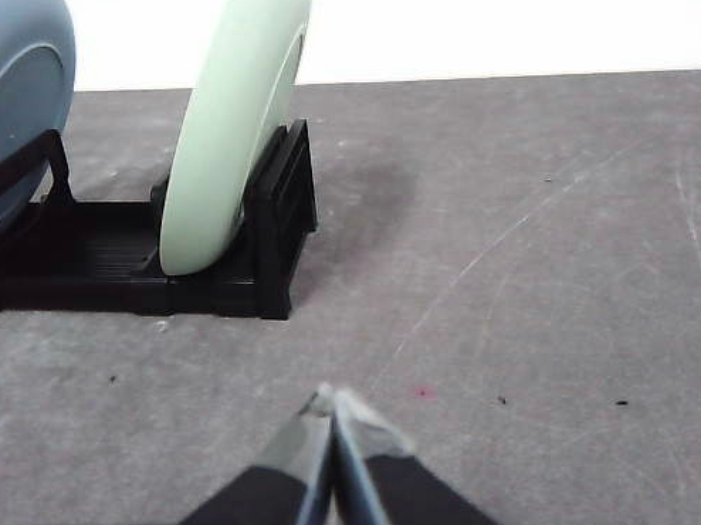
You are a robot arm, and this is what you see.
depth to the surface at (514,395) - 0.31 m
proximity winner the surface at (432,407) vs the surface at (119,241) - the surface at (432,407)
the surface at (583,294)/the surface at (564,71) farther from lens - the surface at (564,71)
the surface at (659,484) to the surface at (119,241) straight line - 0.36 m
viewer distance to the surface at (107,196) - 0.54 m
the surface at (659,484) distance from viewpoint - 0.26 m
